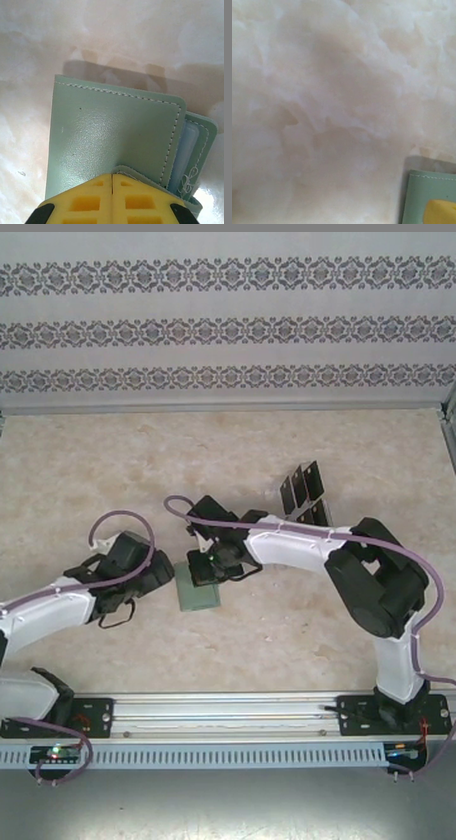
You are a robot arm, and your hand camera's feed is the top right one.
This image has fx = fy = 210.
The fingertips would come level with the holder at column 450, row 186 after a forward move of 4cm.
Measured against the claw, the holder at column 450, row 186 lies right.
